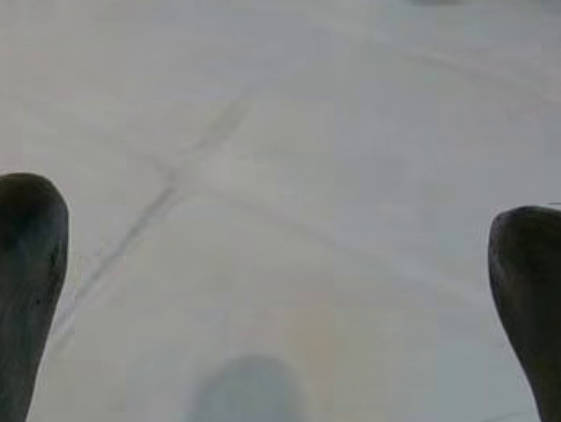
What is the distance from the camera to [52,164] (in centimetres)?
18.8

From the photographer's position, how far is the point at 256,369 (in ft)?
0.47

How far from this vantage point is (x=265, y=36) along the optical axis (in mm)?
254

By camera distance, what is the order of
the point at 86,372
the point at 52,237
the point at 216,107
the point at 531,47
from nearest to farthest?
the point at 52,237 → the point at 86,372 → the point at 216,107 → the point at 531,47

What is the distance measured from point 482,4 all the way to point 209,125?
5.88 inches

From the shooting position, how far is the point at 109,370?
0.455 ft

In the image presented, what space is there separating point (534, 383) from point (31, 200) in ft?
0.24

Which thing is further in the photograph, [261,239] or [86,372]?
[261,239]

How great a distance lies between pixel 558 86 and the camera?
237 millimetres

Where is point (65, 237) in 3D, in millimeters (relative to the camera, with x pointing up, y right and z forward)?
(-4, -34, 101)

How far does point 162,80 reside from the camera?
0.739 ft

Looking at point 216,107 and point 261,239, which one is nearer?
point 261,239

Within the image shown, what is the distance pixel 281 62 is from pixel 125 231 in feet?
0.33

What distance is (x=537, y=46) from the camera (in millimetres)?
259

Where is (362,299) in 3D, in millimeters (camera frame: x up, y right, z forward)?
(-21, 19, 159)

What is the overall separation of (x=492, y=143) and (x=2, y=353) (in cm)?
17.0

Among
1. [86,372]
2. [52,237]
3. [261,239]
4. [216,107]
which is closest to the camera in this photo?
[52,237]

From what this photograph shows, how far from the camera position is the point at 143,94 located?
0.717 feet

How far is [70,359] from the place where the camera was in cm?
14.0

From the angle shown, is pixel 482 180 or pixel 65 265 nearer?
pixel 65 265

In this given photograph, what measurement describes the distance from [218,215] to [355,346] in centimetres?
5.2

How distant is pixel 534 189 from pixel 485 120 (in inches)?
1.34

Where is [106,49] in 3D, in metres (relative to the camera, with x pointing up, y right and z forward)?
(0.061, -0.066, 0.241)
